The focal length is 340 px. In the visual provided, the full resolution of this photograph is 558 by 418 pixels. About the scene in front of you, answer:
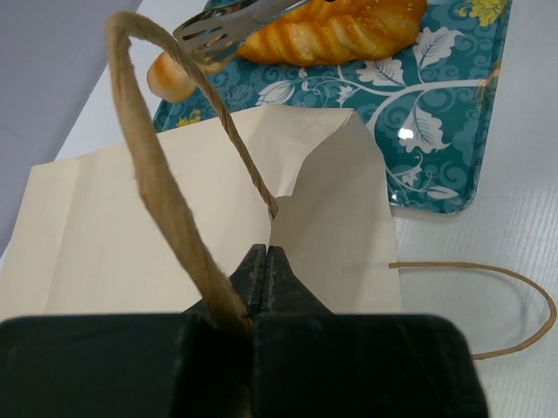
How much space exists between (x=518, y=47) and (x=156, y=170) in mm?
404

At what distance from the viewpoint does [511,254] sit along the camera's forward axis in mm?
275

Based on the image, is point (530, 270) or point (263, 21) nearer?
point (530, 270)

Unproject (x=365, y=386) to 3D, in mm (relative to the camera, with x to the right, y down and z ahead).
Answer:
(8, 15, 30)

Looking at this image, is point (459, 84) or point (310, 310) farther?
point (459, 84)

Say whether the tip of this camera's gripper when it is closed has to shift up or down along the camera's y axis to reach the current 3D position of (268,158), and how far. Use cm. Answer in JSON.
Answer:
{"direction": "up", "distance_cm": 4.6}

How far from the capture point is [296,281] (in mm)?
100

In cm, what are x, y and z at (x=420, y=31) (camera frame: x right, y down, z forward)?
(15.1, -19.8, 36.8)

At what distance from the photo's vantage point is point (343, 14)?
36.8 centimetres

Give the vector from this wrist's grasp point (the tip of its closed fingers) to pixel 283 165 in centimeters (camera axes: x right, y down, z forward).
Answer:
(0.7, -4.1, 2.5)

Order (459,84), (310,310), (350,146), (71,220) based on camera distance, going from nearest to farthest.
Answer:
(310,310) → (350,146) → (71,220) → (459,84)

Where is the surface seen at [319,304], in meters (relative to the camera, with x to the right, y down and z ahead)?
(0.009, 0.022, 0.081)

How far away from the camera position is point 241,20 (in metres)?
0.29

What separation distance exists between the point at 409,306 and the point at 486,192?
0.397ft

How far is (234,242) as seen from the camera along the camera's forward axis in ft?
0.65

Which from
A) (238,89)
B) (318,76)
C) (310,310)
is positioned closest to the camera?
(310,310)

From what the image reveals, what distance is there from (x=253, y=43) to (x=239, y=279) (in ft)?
1.21

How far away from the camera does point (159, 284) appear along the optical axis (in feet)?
0.77

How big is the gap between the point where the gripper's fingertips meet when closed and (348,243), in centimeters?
14.7

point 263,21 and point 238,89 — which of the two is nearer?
point 263,21

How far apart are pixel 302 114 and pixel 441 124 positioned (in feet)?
0.62

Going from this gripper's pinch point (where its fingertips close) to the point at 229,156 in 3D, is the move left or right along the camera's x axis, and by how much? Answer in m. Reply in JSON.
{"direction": "left", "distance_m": 0.028}

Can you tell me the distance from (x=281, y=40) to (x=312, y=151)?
26.6 centimetres

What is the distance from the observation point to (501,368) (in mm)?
252

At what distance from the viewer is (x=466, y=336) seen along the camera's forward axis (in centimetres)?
26.5

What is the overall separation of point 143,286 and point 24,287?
136 mm

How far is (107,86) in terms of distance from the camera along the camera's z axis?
1.692ft
